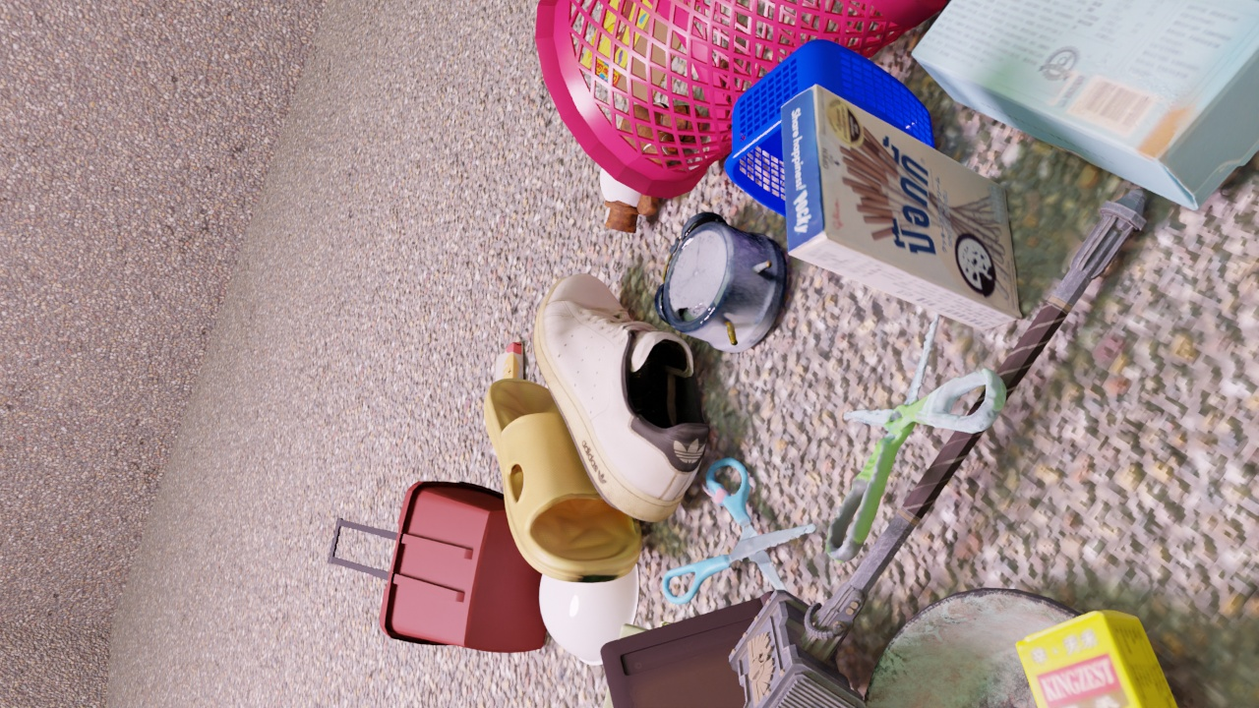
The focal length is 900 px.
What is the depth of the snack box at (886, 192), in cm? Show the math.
Edges: (782, 157), (1017, 288)
True span parallel to the image plane ≈ 13.4 cm
Span in the image = sqrt((1017 - 782)^2 + (288 - 157)^2) = 269 px
Distance = focal length * true span / span in the image = 900 * 13.4 / 269 = 44.8 cm
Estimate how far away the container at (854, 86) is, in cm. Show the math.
Edges: (725, 170), (906, 87)
True span parallel to the image plane ≈ 11.9 cm
Span in the image = sqrt((906 - 725)^2 + (170 - 87)^2) = 199 px
Distance = focal length * true span / span in the image = 900 * 11.9 / 199 = 53.8 cm
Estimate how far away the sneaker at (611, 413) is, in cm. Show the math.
Edges: (564, 277), (673, 513)
True span parallel to the image plane ≈ 19.7 cm
Span in the image = sqrt((673 - 564)^2 + (513 - 277)^2) = 260 px
Distance = focal length * true span / span in the image = 900 * 19.7 / 260 = 68.2 cm
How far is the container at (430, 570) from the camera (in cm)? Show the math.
Edges: (328, 562), (526, 562)
True span parallel to the image plane ≈ 17.9 cm
Span in the image = 526 - 328 = 198 px
Distance = focal length * true span / span in the image = 900 * 17.9 / 198 = 81.4 cm
